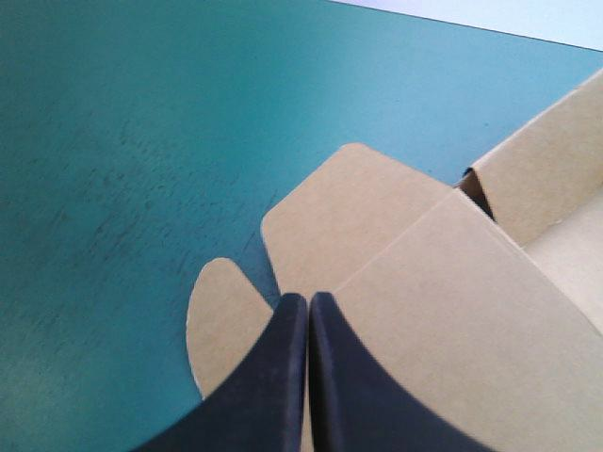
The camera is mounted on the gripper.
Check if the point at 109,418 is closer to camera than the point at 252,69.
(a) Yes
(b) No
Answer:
(a)
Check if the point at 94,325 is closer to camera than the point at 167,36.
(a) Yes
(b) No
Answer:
(a)
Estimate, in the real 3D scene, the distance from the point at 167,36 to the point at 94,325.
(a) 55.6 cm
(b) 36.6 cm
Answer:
(b)
